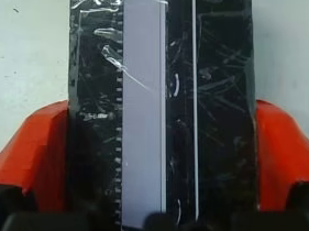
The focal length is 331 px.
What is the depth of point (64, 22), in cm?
14.9
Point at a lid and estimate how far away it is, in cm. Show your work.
Location: (162, 62)
Edges: (69, 72), (252, 66)
Span in the image = √((252 − 69)² + (72 − 66)²) = 183 px
Physical span ≈ 6.1 cm
Depth = focal length × physical span / span in the image = 331 × 6.1 / 183 = 11.0 cm
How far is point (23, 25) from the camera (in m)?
0.150
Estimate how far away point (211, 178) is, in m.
0.102
